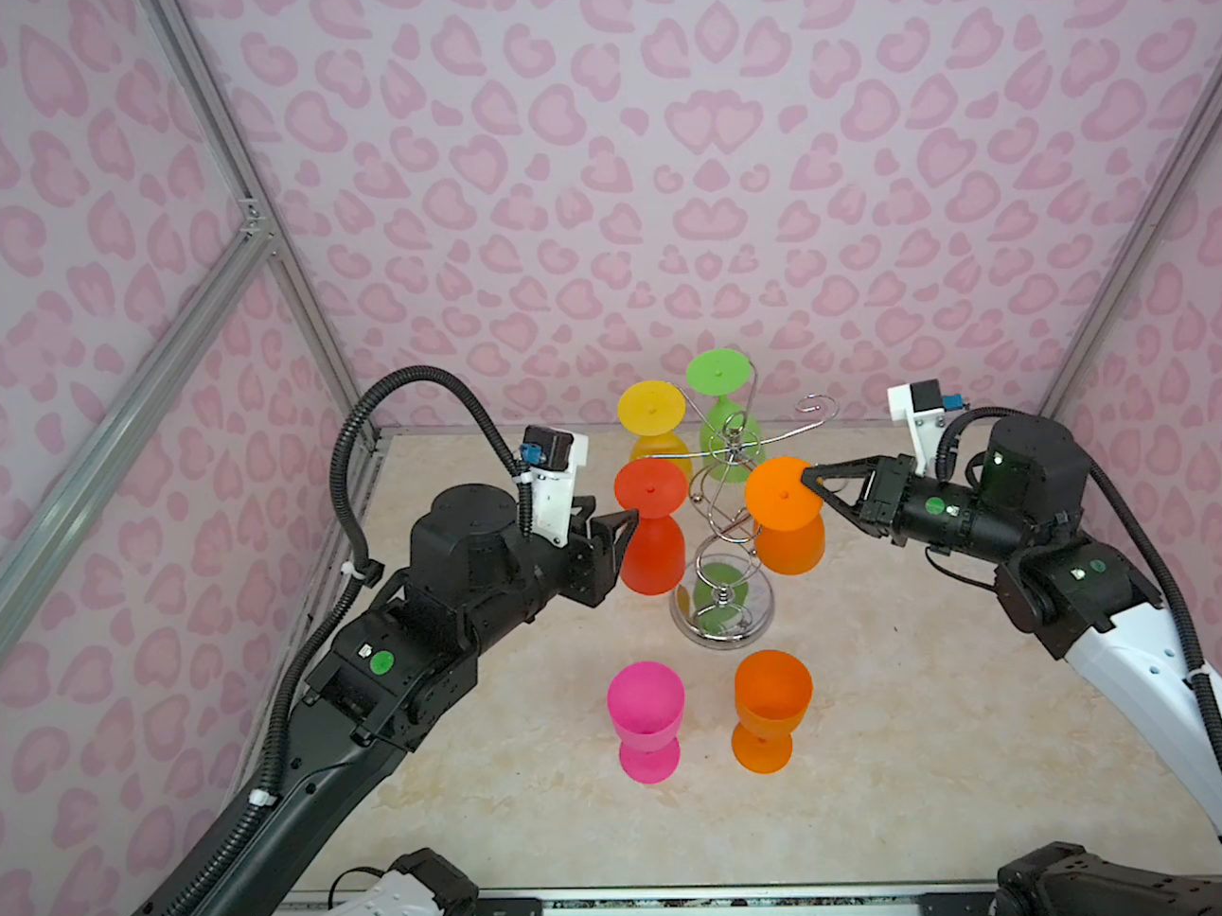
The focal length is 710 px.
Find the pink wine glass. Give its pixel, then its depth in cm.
(646, 699), 82.7 cm
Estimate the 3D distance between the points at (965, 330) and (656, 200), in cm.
53.2
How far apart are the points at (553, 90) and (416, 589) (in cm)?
66.7
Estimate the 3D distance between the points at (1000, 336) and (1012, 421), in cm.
66.2
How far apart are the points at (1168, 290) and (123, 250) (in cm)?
127.0
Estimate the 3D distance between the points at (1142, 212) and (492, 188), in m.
0.878
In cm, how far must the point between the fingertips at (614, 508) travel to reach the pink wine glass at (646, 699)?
28.2
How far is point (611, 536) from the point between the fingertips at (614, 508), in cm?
8.3
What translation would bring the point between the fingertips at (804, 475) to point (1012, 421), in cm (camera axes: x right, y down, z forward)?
13.8, -4.0, -12.6
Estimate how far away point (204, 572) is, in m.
0.863
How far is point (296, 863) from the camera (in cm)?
42.2
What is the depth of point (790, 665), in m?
0.773
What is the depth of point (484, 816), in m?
0.833
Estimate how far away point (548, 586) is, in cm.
55.5
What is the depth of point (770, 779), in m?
0.859
